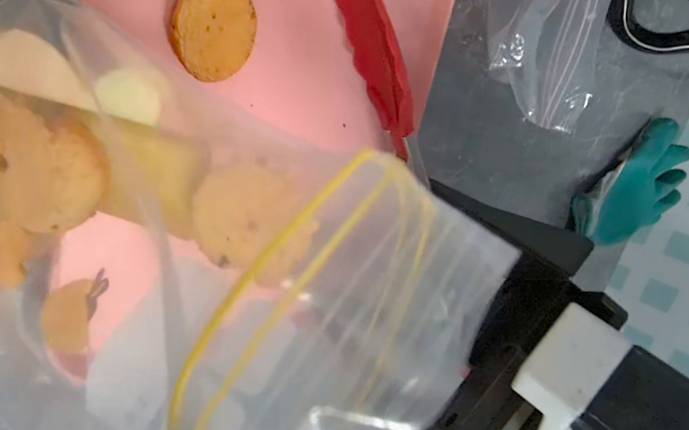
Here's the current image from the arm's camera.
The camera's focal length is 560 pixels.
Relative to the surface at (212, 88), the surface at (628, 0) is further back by 25.7 centimeters.
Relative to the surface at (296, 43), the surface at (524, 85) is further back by 15.0 centimeters.
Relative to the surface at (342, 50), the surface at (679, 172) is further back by 44.4 centimeters.
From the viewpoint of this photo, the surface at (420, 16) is 33.3 centimeters away.
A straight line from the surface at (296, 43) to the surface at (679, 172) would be 60.0 centimeters long.
